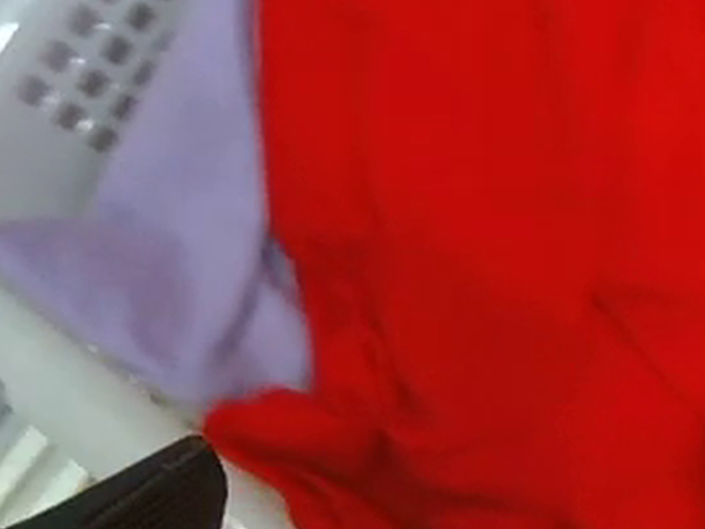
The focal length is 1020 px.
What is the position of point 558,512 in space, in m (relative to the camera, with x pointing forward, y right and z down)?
(0.231, 0.048, 0.058)

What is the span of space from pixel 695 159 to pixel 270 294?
0.355 feet

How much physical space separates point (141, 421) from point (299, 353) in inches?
1.61

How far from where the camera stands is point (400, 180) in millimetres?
242

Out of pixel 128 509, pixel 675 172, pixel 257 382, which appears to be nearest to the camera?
pixel 128 509

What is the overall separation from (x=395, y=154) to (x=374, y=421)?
0.062 metres

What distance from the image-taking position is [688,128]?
22.7 cm

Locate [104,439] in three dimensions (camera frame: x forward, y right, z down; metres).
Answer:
(0.231, -0.053, 0.038)

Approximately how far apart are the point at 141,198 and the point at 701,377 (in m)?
0.147

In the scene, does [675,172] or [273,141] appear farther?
[273,141]

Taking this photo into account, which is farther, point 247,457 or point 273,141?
point 273,141

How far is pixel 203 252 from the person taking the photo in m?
0.263

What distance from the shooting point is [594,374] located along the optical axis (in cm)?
23.3

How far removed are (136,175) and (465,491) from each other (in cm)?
11.7

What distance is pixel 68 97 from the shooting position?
0.272 meters

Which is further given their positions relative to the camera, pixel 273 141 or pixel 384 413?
pixel 273 141

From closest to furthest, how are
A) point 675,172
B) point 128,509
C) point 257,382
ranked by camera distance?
point 128,509 → point 675,172 → point 257,382

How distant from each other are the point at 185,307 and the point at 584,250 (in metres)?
0.096

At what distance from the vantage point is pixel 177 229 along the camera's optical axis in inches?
10.51

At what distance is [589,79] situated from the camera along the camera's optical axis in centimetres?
23.0

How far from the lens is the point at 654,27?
0.227 meters

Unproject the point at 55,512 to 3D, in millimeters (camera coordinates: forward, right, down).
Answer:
(119, -33, 28)

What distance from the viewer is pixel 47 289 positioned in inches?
9.67
